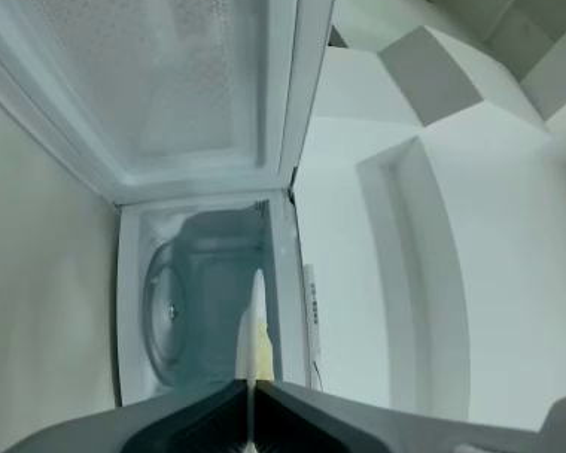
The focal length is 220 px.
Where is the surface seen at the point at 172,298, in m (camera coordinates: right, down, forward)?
(-0.185, 0.116, 0.331)

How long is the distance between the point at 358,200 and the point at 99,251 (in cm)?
69.6

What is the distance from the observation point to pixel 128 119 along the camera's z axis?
172 mm

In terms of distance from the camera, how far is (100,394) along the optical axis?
0.572 ft

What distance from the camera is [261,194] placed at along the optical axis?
29.7cm

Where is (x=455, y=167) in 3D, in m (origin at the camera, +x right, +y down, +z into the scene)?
(0.536, -0.202, 0.634)

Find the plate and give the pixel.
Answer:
[258,319]

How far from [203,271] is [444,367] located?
2.384ft

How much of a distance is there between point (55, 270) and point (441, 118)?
0.901 m

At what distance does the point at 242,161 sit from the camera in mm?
246

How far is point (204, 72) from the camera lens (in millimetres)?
152

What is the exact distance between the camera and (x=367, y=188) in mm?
749

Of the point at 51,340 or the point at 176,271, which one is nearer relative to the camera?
the point at 51,340

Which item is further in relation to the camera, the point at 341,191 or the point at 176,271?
the point at 341,191

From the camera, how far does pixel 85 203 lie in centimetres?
21.7

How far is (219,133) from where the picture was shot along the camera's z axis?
0.210 metres

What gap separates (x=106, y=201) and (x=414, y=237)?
31.69 inches

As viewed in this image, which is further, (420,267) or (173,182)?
(420,267)
